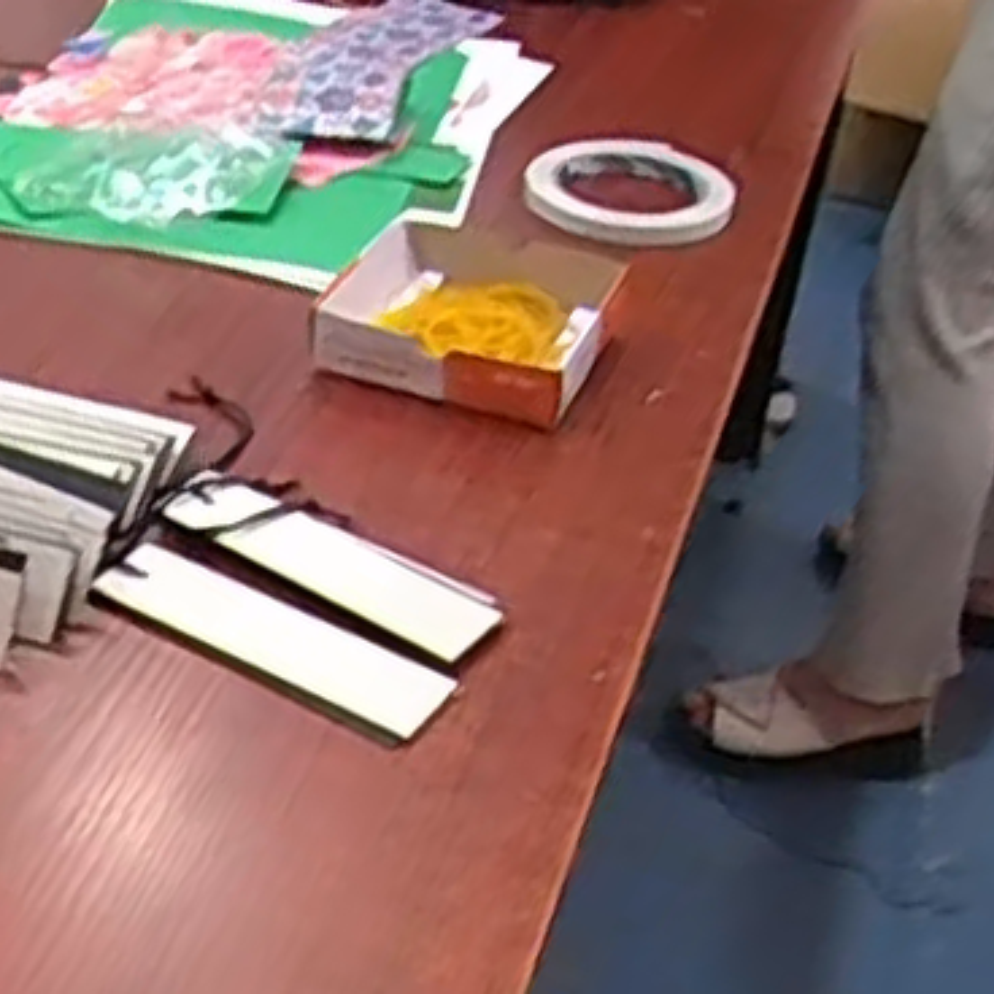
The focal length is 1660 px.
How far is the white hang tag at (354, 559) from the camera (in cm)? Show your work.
Endpoints: (177, 495), (479, 645)
Actual size: about 11.8 cm
Size in pixels = sqrt((479 - 177)^2 + (645 - 495)^2) = 337 px
Distance = focal length * actual size / size in pixels = 1660 * 11.8 / 337 = 58.1 cm
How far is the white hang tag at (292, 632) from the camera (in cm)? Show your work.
Endpoints: (112, 568), (435, 715)
Actual size: about 11.9 cm
Size in pixels = sqrt((435 - 112)^2 + (715 - 568)^2) = 355 px
Distance = focal length * actual size / size in pixels = 1660 * 11.9 / 355 = 55.6 cm
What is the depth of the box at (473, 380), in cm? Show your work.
Endpoints: (334, 281), (602, 349)
Actual size: about 12.1 cm
Size in pixels = sqrt((602 - 334)^2 + (349 - 281)^2) = 276 px
Distance = focal length * actual size / size in pixels = 1660 * 12.1 / 276 = 72.8 cm
